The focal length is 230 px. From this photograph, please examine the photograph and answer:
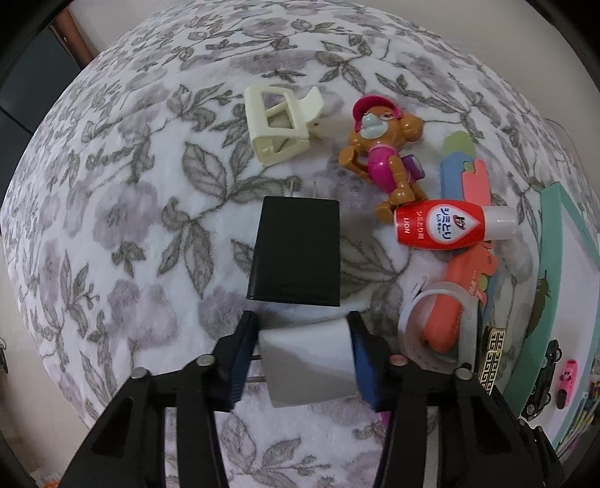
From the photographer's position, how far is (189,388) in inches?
2.40

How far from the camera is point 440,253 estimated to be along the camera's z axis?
0.128 metres

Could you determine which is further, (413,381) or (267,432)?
(267,432)

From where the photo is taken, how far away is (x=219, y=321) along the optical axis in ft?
0.403

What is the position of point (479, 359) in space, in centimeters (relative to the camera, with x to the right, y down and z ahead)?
(8.3, 4.7, 7.4)

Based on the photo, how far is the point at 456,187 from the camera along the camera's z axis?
0.393 ft

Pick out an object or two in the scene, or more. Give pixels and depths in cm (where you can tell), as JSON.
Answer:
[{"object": "white charger plug", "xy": [308, 357], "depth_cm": 10.1}, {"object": "cream clip", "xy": [278, 128]}, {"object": "black charger", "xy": [296, 252], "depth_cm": 10.2}, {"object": "red bottle", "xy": [439, 225], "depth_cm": 10.3}]

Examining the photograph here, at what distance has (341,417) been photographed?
0.370ft

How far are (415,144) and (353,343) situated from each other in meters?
0.145

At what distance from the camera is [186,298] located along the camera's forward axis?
125 mm

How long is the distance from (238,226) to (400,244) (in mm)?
97

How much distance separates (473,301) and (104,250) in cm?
23.4

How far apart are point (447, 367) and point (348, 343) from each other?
65mm

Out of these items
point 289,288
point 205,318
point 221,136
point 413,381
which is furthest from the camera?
point 221,136

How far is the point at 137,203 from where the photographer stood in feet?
0.444

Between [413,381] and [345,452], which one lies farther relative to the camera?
[345,452]

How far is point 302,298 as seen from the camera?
0.320 feet

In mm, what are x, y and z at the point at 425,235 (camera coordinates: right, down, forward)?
(67, -12, 109)
